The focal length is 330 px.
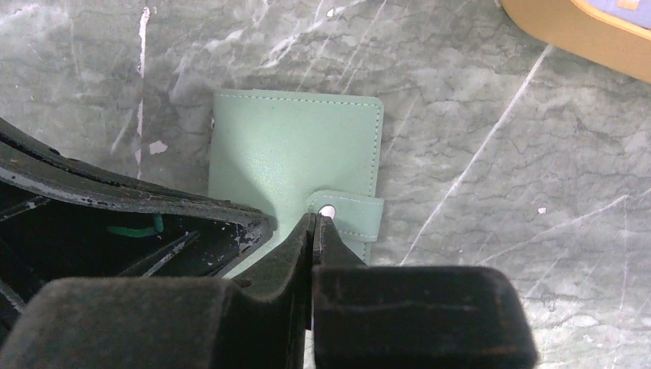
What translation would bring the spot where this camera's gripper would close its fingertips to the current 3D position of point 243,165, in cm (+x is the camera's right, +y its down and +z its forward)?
(-3.6, -2.7, 1.0)

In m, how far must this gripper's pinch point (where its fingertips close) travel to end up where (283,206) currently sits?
0.023

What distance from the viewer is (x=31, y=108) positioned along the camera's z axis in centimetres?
15.8

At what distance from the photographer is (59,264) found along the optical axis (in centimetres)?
10.1

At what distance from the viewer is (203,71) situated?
0.157 metres

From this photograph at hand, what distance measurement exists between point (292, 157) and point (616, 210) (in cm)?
17.7

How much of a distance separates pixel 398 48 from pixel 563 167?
0.350ft

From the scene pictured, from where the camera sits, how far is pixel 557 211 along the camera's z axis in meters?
0.178

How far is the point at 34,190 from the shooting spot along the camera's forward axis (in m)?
0.084

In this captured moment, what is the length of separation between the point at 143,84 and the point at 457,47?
15.2 centimetres

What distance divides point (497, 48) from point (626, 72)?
0.195 ft

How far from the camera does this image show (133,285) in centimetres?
3.4

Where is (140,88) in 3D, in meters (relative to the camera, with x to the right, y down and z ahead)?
(-0.091, -0.045, 0.158)

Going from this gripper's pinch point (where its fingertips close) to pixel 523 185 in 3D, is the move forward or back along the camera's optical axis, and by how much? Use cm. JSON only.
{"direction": "forward", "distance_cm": 2.5}

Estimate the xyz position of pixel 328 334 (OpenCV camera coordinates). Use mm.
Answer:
(0, 14, 30)

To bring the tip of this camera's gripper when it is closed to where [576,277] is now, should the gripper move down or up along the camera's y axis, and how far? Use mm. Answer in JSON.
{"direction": "down", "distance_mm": 35}

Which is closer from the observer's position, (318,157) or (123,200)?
(123,200)

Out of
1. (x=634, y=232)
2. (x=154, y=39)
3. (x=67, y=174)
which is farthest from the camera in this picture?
(x=634, y=232)

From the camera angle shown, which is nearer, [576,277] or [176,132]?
[176,132]

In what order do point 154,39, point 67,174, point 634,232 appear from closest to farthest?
point 67,174
point 154,39
point 634,232

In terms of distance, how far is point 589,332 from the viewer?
0.195 meters

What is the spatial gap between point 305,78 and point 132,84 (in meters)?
0.083

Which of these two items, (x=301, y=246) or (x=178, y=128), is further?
(x=178, y=128)

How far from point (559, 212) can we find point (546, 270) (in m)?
0.034

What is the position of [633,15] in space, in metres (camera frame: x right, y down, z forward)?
(0.118, -0.065, 0.130)

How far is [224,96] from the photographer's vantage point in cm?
15.8

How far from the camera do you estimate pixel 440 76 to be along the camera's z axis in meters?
0.162
